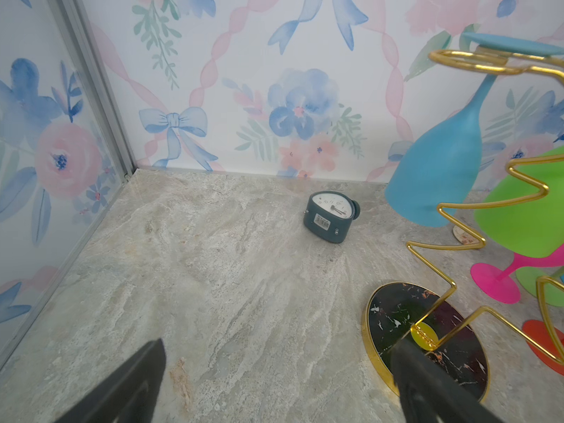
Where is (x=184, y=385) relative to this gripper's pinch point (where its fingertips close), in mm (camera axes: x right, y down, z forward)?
(-109, 134, 172)

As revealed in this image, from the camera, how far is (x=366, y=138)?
0.557 m

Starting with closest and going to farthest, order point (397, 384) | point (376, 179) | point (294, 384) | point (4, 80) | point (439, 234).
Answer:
point (397, 384) < point (294, 384) < point (4, 80) < point (439, 234) < point (376, 179)

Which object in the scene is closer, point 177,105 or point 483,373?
point 483,373

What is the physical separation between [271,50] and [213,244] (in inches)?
13.77

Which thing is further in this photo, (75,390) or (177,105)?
(177,105)

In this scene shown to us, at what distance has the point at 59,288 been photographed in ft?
1.074

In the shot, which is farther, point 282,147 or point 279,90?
point 282,147

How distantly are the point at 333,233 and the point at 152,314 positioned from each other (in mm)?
303

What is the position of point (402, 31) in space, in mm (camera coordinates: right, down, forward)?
(215, -302, 437)

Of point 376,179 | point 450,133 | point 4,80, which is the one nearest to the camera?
point 450,133

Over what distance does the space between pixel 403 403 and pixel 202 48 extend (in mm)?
528

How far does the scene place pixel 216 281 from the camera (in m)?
0.362

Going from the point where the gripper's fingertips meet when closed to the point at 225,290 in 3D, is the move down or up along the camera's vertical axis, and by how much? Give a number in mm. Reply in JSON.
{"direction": "down", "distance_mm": 59}

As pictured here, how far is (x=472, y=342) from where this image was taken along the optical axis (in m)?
0.318

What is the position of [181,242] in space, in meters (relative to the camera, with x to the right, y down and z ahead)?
(-0.174, 0.050, 0.406)

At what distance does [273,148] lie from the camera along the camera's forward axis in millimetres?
563

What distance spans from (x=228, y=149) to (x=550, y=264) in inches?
23.13

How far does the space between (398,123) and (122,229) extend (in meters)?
0.595

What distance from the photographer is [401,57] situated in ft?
1.513

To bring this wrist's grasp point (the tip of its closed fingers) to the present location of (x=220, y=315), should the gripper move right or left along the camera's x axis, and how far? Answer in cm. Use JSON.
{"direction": "left", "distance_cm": 8.4}

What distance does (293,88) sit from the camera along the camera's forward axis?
48.6 centimetres

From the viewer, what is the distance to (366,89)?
0.493 metres

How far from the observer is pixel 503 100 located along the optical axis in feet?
1.704

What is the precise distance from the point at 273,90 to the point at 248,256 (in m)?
0.316

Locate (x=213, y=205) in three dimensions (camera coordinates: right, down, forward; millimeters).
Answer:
(-140, -10, 478)

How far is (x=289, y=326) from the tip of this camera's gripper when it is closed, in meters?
0.252
